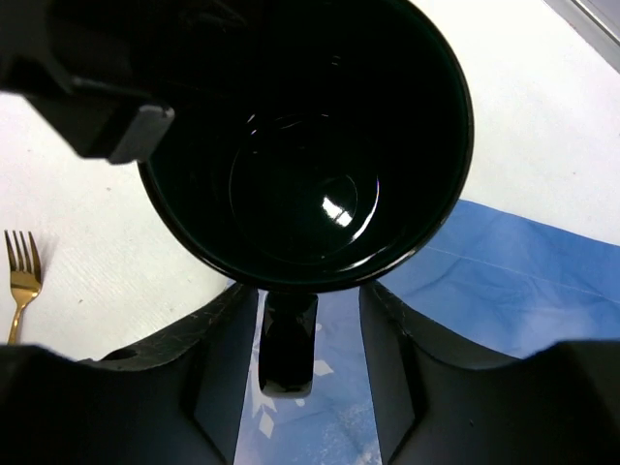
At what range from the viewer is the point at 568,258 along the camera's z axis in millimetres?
326

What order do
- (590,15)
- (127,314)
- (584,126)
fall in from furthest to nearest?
(590,15) → (584,126) → (127,314)

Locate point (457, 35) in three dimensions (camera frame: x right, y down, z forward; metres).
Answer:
(0.144, -0.186, 0.359)

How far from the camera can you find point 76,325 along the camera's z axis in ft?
0.967

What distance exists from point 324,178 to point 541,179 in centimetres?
26.6

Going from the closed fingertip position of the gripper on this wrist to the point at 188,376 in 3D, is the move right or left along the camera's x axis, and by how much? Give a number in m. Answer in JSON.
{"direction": "left", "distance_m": 0.021}

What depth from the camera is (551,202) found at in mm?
336

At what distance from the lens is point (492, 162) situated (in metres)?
0.339

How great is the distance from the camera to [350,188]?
0.553 feet

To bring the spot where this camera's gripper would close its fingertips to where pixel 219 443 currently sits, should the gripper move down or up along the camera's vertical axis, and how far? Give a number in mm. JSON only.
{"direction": "down", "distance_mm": 30}

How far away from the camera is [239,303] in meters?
0.113

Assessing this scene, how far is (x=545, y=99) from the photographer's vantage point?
1.161 ft

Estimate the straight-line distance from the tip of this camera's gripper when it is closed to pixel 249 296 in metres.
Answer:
0.027

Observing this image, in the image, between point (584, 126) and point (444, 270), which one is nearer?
point (444, 270)

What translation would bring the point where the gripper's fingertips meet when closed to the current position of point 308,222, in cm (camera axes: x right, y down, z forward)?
(0.1, -2.5, 2.4)

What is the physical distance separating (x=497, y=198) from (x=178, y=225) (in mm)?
310

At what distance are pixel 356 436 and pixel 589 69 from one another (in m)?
0.398

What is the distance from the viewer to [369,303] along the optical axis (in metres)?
0.121

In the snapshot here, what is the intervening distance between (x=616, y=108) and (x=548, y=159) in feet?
0.299

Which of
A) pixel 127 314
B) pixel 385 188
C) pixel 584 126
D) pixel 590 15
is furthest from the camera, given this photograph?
pixel 590 15

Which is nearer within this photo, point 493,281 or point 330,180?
point 330,180

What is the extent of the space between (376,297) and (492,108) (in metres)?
0.307

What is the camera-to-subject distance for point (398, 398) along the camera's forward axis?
8.2 centimetres

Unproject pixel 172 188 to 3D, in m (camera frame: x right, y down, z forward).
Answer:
(-0.038, -0.012, 0.108)

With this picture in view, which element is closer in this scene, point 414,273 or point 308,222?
point 308,222

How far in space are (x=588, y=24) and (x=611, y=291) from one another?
26.2 cm

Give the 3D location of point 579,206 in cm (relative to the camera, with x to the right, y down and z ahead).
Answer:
(24.4, -2.2, 33.7)
